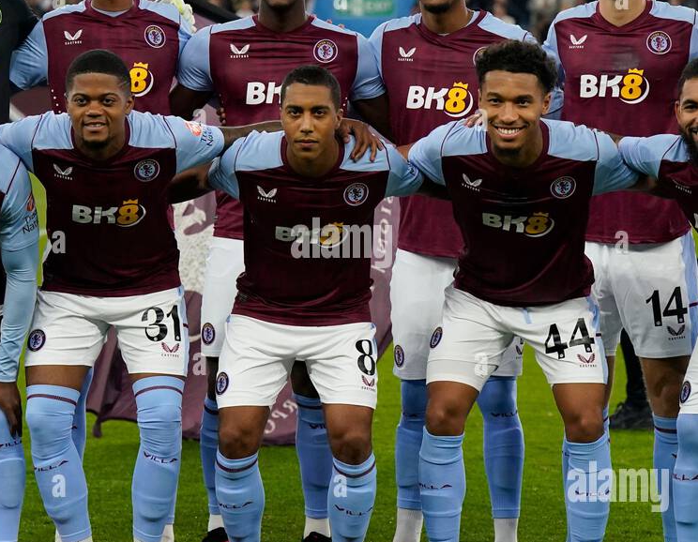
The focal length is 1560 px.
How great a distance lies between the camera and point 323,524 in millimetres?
6341

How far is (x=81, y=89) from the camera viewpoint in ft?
18.0

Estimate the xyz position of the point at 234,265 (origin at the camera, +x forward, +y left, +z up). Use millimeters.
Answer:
(6229, 460, 21)

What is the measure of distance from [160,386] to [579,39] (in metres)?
2.12

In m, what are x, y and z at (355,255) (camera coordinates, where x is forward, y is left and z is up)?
(5.79, -0.02, 0.06)

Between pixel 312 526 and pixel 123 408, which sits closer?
pixel 312 526

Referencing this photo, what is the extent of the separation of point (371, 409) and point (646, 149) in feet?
4.43

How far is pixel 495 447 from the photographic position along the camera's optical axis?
6090 mm

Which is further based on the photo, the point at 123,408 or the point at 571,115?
the point at 123,408

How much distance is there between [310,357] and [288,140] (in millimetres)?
797

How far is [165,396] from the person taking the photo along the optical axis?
18.6 ft

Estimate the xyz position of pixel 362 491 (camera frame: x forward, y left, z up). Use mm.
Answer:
(5617, -49, -798)

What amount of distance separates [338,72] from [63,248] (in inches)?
52.7

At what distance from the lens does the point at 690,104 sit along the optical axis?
5262 millimetres

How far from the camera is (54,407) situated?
220 inches

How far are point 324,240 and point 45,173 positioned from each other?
1.05m

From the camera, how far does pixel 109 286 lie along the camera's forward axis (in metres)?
5.73

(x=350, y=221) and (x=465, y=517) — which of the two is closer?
(x=350, y=221)

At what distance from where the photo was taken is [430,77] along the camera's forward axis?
6.24 meters

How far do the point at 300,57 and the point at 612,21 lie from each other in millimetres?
1241

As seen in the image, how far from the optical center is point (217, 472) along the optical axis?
572 centimetres
